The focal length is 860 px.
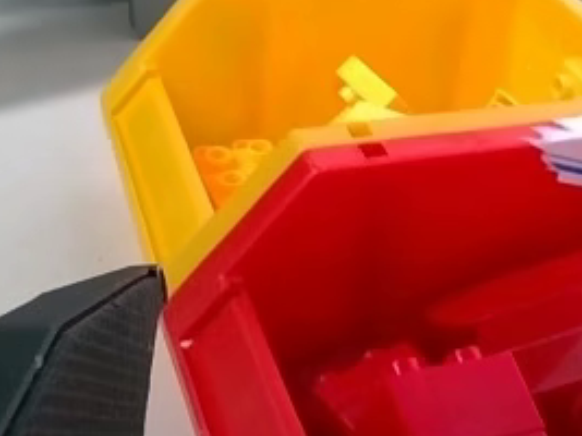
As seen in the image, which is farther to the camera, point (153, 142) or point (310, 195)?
point (153, 142)

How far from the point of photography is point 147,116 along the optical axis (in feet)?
0.963

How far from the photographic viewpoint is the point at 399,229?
224 millimetres

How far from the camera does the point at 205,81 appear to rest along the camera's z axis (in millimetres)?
311

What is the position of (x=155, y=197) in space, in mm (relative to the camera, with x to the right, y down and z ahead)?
(-41, -6, 272)

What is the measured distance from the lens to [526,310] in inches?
8.45

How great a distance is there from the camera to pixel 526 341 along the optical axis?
0.674ft

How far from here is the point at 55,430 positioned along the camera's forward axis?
0.072 metres

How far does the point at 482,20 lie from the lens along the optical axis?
1.105 ft

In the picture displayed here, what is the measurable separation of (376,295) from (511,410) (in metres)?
0.068

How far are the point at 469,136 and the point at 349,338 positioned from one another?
0.065 meters

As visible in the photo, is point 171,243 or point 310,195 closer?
point 310,195

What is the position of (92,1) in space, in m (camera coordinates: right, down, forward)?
(-0.103, -0.113, 0.465)

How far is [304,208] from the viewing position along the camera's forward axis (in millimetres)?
210

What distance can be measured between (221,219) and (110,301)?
13.3cm

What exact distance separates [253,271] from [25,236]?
113 mm

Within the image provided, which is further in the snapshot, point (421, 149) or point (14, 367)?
point (421, 149)

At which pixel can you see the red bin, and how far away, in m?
(413, 395), 0.169 m
